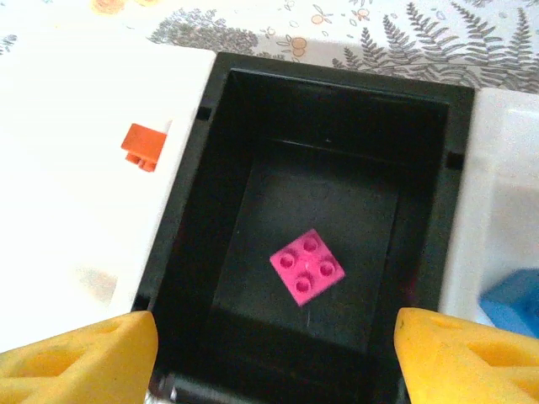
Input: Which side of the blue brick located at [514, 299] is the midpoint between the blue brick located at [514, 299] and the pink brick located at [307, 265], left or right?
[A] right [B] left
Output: B
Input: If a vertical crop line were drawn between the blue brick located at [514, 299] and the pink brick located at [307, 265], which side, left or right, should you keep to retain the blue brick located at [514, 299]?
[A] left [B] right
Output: B
